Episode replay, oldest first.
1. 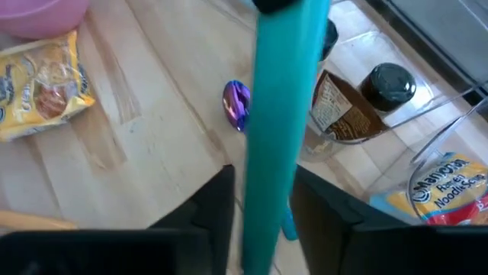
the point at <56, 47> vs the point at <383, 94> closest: point at <383, 94>
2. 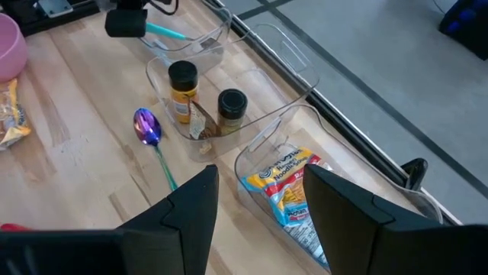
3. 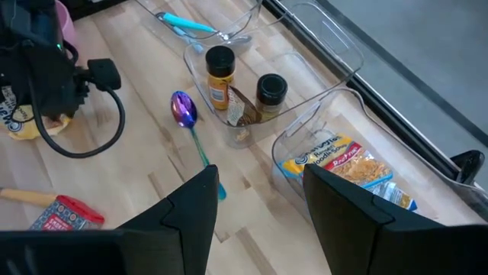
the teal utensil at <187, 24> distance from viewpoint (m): 0.54
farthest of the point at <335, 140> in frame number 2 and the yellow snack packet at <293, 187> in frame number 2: point at <335, 140> in frame number 2
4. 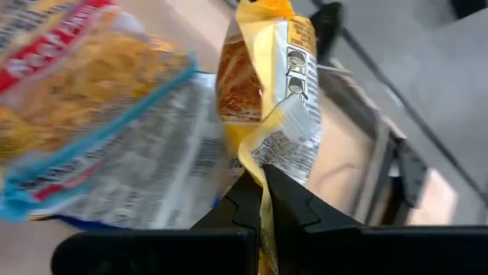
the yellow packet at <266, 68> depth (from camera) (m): 0.09
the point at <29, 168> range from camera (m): 0.12
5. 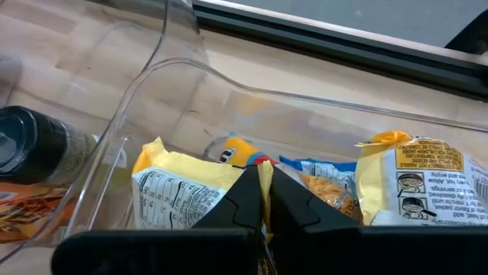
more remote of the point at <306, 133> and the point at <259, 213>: point at <306, 133>
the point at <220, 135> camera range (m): 0.23
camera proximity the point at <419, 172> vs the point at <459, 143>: point at <419, 172>
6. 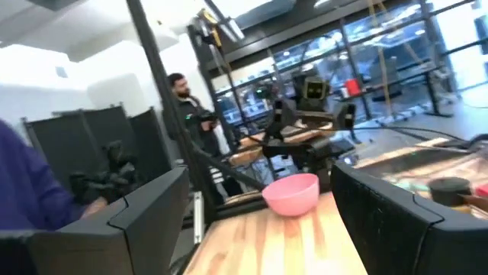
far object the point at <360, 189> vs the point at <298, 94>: point at <298, 94>
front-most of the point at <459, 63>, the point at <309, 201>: point at <309, 201>
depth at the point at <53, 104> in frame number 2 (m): 0.45
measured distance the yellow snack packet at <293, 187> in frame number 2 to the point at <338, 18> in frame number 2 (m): 2.22
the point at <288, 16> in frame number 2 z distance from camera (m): 2.07
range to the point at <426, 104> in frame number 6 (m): 4.22
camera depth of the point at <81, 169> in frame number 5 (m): 0.17
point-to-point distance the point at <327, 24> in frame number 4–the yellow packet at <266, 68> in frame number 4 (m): 0.20
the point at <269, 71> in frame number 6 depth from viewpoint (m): 4.45
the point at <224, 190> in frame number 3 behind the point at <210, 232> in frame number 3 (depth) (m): 0.31
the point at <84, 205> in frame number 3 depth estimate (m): 0.37
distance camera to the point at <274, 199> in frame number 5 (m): 0.08
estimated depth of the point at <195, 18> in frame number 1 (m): 0.39
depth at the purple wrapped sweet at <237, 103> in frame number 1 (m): 0.31
